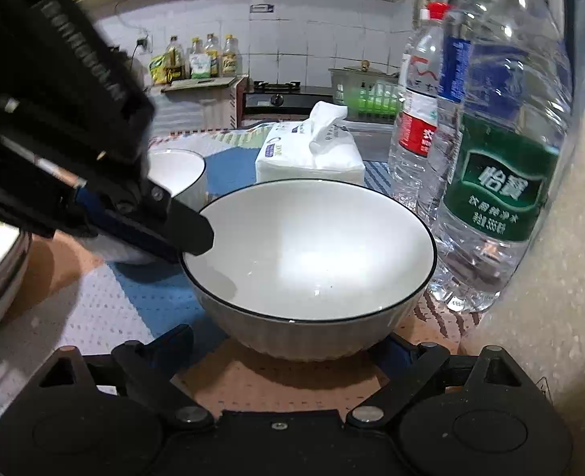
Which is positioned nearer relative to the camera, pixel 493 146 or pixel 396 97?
pixel 493 146

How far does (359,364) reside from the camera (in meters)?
0.15

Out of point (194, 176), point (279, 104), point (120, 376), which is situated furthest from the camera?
point (279, 104)

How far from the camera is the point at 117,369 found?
69mm

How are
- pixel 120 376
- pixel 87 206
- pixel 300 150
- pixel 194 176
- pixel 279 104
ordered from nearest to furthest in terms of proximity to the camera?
pixel 120 376 < pixel 87 206 < pixel 194 176 < pixel 300 150 < pixel 279 104

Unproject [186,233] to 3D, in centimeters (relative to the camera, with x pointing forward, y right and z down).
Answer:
(12.0, -4.4, -0.2)

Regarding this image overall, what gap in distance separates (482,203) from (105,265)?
10.55 inches

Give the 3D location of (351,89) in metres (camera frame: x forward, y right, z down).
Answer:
(0.344, 0.077, -0.190)

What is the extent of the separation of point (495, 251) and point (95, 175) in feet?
0.63

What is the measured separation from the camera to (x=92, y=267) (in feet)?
0.67

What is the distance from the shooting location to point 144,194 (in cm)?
9.5

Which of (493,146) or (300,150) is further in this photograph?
(300,150)

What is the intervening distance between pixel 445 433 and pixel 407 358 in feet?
0.17

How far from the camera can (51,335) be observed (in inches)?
5.76

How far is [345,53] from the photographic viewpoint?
137.7cm

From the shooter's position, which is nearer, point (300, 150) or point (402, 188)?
point (300, 150)

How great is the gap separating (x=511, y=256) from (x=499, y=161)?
57mm

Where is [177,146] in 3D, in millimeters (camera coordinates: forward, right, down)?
(442, -182, -150)

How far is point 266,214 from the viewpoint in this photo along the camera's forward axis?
6.68 inches

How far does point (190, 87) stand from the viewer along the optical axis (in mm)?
1025

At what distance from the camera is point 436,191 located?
20.9cm

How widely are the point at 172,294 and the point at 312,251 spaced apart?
0.10m

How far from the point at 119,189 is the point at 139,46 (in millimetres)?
1713
